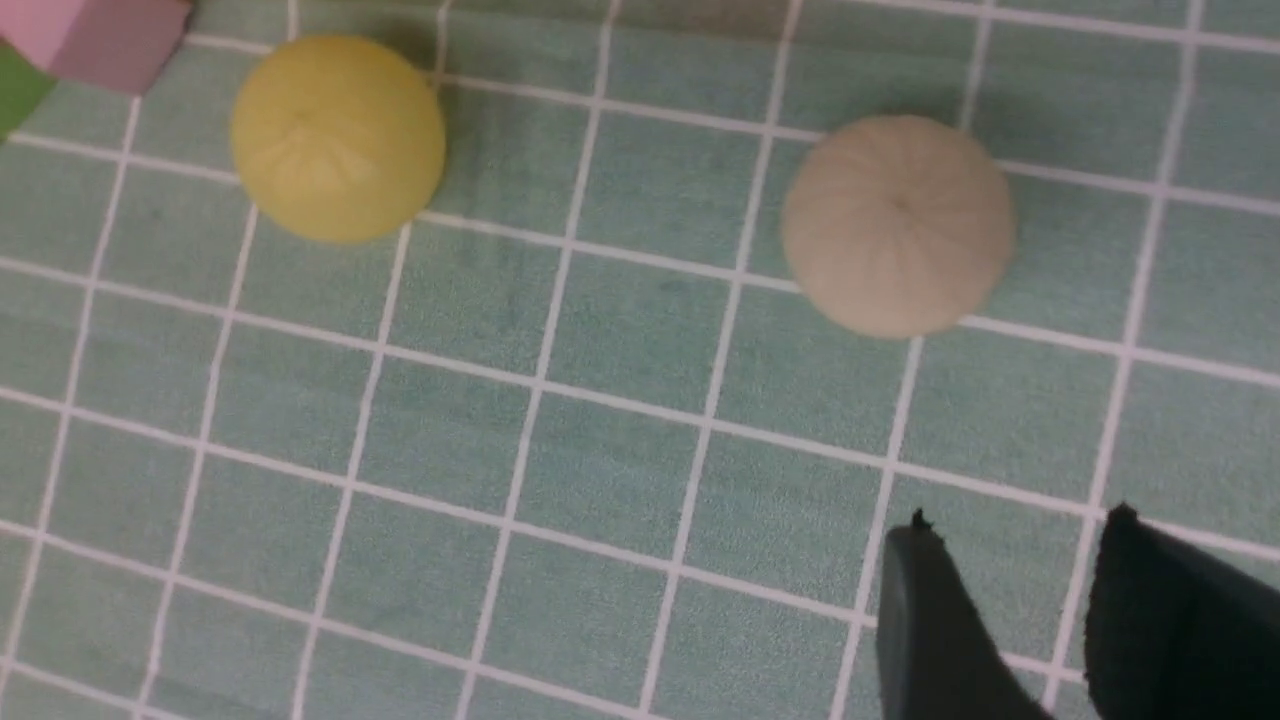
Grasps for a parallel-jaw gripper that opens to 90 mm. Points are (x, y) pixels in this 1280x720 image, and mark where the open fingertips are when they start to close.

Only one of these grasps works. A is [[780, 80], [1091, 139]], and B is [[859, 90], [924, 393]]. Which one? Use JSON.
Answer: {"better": "B", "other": "slips"}

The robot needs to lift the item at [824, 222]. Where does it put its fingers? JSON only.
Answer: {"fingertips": [[744, 202], [1049, 277]]}

